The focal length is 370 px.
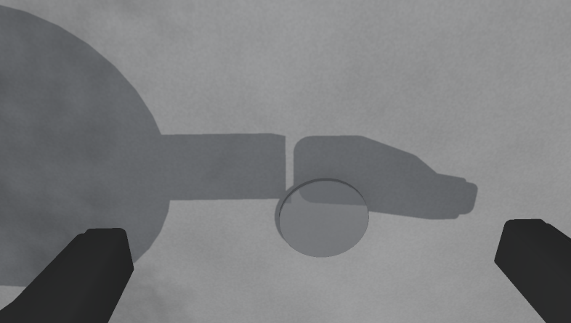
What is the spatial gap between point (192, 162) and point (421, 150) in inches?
2.34

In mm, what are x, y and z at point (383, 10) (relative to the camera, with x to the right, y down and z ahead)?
(22, -33, 82)

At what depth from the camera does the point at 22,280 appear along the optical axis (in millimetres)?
109

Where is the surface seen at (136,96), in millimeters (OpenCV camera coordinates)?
(-36, -16, 88)

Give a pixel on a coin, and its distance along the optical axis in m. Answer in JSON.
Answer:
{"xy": [323, 218], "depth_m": 0.101}

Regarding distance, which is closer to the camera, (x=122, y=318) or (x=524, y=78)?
(x=524, y=78)

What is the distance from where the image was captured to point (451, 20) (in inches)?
3.29

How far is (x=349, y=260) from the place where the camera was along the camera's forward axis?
11.0 centimetres

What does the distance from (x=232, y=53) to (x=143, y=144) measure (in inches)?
1.27

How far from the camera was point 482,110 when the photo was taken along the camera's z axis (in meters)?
0.092

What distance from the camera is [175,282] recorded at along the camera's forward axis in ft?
0.364

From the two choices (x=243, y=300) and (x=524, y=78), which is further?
(x=243, y=300)

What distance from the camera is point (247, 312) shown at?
117 mm

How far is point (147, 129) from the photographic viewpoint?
0.091m

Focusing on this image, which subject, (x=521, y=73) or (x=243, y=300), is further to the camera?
(x=243, y=300)

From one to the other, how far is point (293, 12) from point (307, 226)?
5.5 cm

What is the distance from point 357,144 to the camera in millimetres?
95

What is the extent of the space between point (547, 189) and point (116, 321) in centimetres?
13.3
